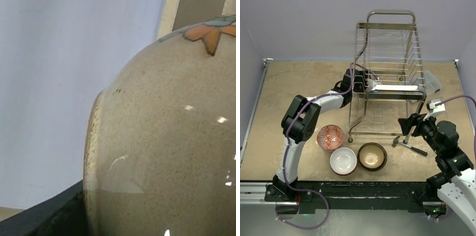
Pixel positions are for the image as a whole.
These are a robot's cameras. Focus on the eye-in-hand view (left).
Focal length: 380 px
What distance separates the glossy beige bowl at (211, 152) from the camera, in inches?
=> Approximately 3.1 in.
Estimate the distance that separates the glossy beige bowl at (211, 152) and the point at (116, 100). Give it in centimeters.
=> About 2.9 cm, straight-line.
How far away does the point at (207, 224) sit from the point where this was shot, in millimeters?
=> Its depth is about 80 mm.
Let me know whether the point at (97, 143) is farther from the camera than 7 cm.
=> Yes
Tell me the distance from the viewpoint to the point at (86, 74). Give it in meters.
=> 0.371 m from the camera.
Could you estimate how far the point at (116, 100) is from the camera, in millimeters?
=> About 96 mm.
